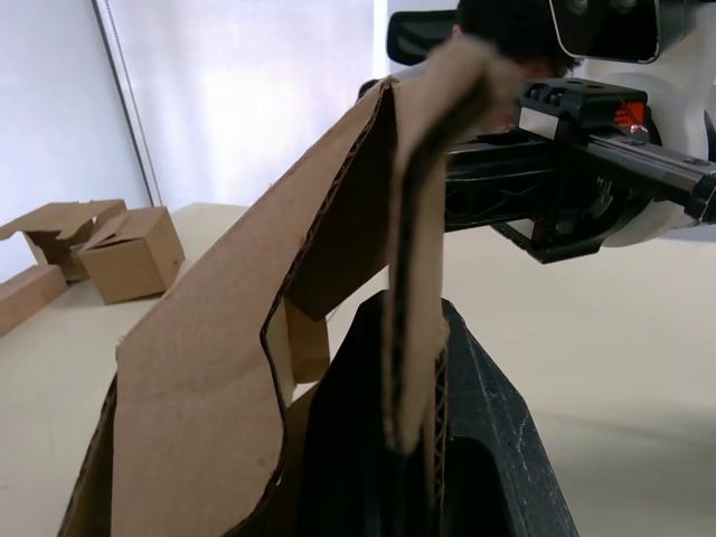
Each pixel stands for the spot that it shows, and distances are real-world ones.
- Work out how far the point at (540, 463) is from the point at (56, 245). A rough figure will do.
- About 633 mm.
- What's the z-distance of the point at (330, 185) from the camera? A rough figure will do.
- About 65 mm.
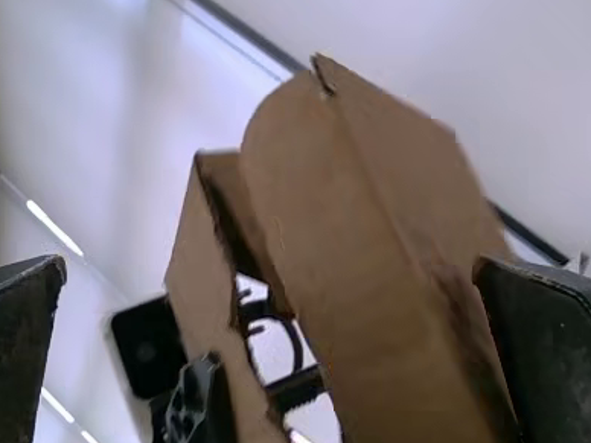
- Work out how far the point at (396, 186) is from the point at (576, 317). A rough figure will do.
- About 32 mm.
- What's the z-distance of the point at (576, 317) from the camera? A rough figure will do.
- About 77 mm.
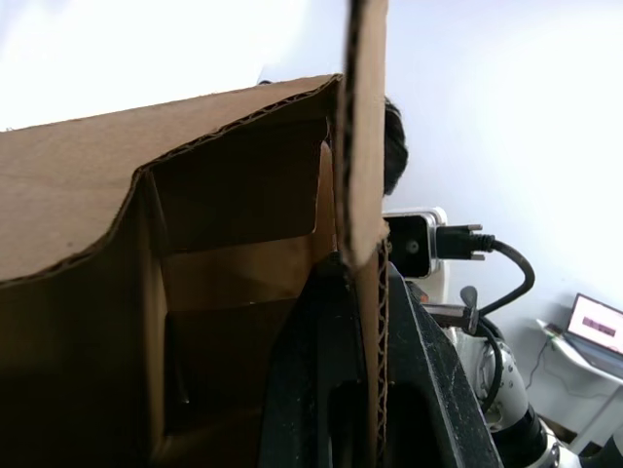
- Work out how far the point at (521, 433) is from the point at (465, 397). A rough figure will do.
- About 326 mm.
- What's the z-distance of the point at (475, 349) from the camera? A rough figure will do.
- About 288 mm.
